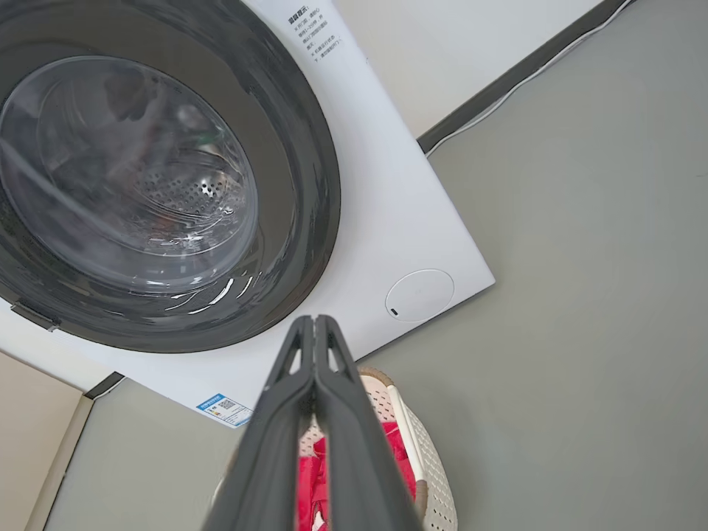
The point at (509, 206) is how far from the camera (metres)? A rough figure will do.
0.71 metres.
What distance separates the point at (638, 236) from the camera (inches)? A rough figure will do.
21 inches.
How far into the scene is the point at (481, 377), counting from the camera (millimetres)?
550 millimetres.
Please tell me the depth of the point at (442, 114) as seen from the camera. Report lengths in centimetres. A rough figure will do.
94 centimetres.
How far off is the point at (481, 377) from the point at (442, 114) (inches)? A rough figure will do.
26 inches.
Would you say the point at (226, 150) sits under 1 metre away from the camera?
Yes.
